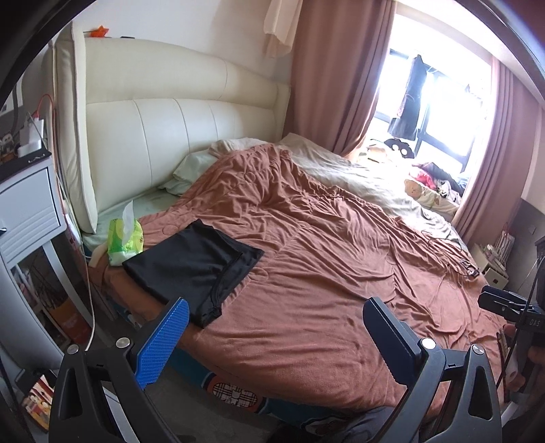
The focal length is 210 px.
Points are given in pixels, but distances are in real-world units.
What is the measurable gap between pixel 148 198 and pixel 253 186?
1.394 ft

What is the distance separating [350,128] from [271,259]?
1.38 metres

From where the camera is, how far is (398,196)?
115.4 centimetres

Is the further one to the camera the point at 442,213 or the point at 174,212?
the point at 442,213

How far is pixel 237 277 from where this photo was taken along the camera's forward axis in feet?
1.55

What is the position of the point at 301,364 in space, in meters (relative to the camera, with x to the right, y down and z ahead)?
(0.052, 0.231, 0.324)

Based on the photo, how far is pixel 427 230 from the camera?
3.346ft

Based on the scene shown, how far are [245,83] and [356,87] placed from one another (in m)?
0.87

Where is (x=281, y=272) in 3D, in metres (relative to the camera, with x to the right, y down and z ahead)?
(0.022, 0.091, 0.528)

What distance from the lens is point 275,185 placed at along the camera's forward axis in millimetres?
861

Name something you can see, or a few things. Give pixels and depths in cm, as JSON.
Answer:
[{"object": "curtains", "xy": [327, 75], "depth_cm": 116.9}, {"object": "plain black folded garment", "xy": [194, 262], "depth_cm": 47.2}, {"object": "rust-brown blanket", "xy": [324, 245], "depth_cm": 69.0}, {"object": "headboard", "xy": [177, 119], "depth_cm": 68.5}]

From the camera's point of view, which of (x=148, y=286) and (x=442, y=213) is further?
(x=442, y=213)

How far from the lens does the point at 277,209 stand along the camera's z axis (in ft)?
2.72

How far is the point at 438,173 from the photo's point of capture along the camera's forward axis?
1453mm

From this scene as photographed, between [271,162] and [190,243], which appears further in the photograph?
[271,162]

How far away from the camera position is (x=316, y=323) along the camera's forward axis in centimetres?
41.6

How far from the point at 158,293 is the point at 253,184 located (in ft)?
1.84

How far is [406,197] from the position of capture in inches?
46.74
